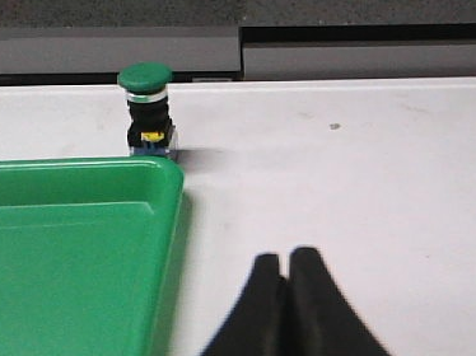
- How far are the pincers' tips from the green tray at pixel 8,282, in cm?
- Distance is 29.9 cm.
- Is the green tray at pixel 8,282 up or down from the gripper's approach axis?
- You'd move down.
